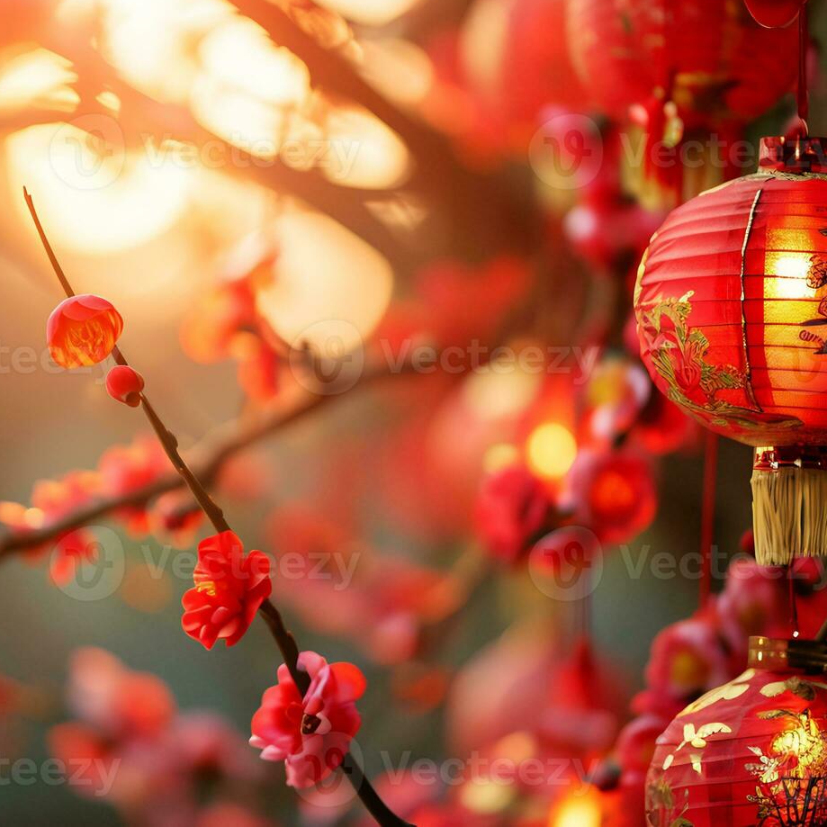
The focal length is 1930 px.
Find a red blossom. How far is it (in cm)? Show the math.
Position in the image: (310, 719)
Opposite edges: (286, 782), (338, 662)
Apparent size = sqrt((338 - 286)**2 + (782 - 662)**2) = 131 px
Real size ~ 4.9 cm
Distance from the camera = focal length * real size / apparent size = 1930 * 4.9 / 131 = 72.2 cm
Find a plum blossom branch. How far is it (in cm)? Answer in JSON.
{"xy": [21, 543], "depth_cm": 89.1}
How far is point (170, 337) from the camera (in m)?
0.885
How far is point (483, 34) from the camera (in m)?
0.870
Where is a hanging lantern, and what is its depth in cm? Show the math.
Position in the image: (799, 327)
Opposite edges: (796, 140), (803, 553)
Apparent size = sqrt((803 - 796)**2 + (553 - 140)**2) = 413 px
Real size ~ 13.6 cm
Distance from the camera = focal length * real size / apparent size = 1930 * 13.6 / 413 = 63.6 cm
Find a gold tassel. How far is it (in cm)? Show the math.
Position in the image: (796, 503)
Opposite edges: (786, 564), (803, 446)
Apparent size = sqrt((803 - 786)**2 + (564 - 446)**2) = 119 px
Real size ~ 4.0 cm
Distance from the camera = focal length * real size / apparent size = 1930 * 4.0 / 119 = 64.9 cm
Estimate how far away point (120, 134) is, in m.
0.895
